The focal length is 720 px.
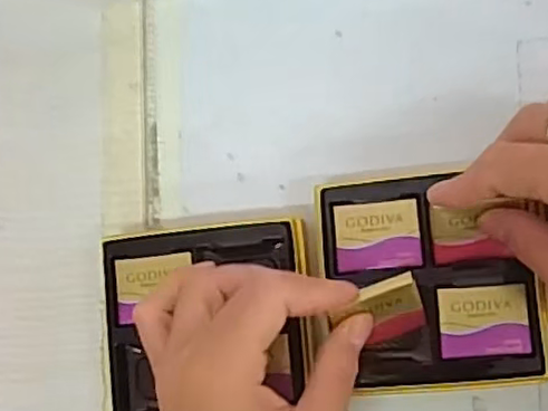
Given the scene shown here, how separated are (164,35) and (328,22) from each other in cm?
8.6

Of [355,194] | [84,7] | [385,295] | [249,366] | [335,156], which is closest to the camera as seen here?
[249,366]

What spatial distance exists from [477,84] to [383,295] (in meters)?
0.125

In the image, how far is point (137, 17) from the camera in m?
0.396

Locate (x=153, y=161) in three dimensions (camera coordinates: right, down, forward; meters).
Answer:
(-0.062, -0.022, 0.381)

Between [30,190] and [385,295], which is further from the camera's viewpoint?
[30,190]

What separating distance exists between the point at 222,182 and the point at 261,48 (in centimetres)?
7.2

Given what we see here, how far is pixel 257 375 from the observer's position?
264 mm

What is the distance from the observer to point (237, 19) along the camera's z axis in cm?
38.3

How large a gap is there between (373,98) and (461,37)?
2.06 inches

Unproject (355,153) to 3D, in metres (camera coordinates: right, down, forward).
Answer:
(0.042, -0.026, 0.364)

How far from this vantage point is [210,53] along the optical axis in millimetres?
384

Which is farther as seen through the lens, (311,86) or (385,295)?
(311,86)

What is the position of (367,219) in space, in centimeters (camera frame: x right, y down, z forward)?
(4.3, 0.7, 32.6)

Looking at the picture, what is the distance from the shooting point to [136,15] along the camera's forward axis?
39.6 cm

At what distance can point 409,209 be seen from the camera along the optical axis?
0.323 metres

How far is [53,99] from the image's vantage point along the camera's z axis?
15.80 inches

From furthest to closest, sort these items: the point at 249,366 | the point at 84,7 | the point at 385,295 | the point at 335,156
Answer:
the point at 84,7
the point at 335,156
the point at 385,295
the point at 249,366

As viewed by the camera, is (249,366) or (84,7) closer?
(249,366)

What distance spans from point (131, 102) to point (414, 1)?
0.511ft

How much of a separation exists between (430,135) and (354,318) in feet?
0.361

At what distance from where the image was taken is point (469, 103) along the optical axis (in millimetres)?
354

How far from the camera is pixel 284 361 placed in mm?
322
